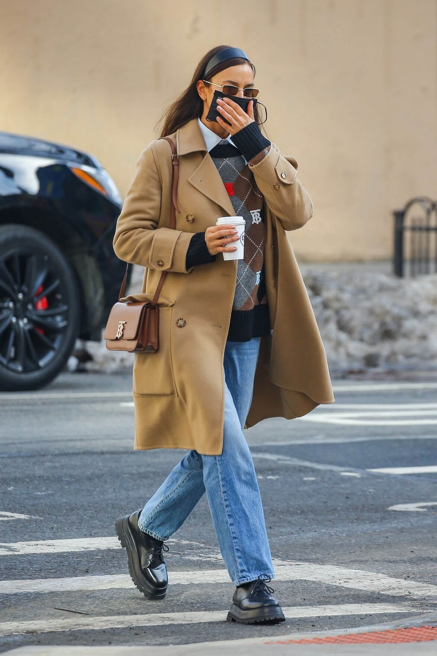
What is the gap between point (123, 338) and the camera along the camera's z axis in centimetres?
727

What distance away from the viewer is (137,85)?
125ft

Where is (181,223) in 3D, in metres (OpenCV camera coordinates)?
(-0.12, -0.33, 7.38)

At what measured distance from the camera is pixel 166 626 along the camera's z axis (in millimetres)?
6785

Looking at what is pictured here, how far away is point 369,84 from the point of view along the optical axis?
39.5m

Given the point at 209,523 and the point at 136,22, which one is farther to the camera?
the point at 136,22

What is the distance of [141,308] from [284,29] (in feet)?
105

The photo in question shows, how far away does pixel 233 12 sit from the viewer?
38597 millimetres

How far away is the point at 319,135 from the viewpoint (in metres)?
39.3

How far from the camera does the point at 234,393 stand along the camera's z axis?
24.4 feet

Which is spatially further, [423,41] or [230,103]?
[423,41]

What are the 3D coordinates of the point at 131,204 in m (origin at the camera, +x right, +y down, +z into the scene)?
(-0.27, -0.38, 7.39)

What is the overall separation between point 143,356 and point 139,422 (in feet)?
0.69

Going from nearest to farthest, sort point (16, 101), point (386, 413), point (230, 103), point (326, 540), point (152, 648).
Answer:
point (152, 648)
point (230, 103)
point (326, 540)
point (386, 413)
point (16, 101)

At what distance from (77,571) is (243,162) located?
5.14 feet

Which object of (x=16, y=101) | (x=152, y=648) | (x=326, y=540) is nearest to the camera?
(x=152, y=648)

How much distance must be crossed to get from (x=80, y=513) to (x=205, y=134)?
115 inches

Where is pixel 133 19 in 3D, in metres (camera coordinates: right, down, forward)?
(-1.37, -4.94, 38.00)

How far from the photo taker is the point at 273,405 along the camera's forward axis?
26.0ft

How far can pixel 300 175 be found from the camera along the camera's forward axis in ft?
128

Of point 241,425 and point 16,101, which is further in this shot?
point 16,101

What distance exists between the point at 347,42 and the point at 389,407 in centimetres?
2286

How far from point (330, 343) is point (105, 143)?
15.8m
